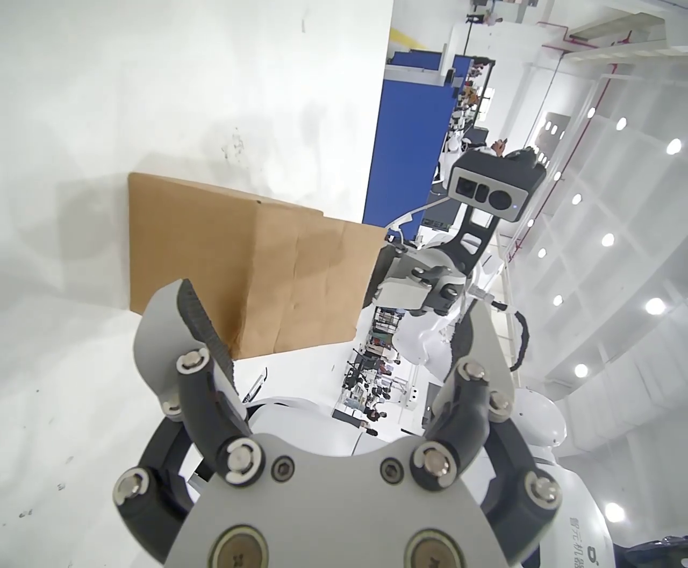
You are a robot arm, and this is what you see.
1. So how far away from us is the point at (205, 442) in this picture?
0.061 m
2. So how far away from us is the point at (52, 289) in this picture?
0.110 m
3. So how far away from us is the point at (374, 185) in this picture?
1.131 m
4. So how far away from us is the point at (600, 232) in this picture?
5.152 m
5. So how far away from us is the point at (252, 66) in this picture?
0.179 m
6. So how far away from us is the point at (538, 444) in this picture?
0.462 m
